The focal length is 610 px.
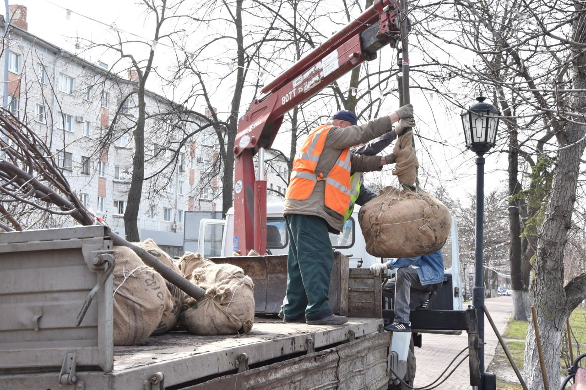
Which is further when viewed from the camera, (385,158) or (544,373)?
(544,373)

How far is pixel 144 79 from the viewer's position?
17094 mm

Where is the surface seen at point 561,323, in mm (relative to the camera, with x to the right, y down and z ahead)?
(3355, 1613, 7617)

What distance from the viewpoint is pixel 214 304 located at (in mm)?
3559

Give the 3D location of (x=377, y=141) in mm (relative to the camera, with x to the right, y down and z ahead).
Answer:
(769, -485, 5520)

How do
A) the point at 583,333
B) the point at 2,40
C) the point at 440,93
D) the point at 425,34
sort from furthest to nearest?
1. the point at 583,333
2. the point at 440,93
3. the point at 425,34
4. the point at 2,40

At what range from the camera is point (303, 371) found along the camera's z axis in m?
3.14

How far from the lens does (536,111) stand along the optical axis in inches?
223

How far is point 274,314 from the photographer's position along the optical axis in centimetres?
534

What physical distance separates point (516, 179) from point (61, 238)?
1771cm

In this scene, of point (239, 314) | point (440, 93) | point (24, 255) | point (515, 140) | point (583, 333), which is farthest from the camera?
point (583, 333)

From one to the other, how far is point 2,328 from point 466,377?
10422mm

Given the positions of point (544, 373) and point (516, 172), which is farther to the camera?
point (516, 172)

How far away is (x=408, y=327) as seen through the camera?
530cm

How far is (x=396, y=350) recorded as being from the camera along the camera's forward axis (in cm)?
633

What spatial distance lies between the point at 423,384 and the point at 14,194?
324 inches

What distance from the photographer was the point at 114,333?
2.80 meters

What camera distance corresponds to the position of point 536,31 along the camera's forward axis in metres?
4.84

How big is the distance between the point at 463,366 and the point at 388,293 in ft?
25.4

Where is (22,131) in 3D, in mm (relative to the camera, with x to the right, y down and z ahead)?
(-1446, -338, 3262)

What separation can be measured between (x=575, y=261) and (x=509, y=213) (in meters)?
2.95

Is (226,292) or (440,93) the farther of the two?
(440,93)

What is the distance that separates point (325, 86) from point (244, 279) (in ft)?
11.7
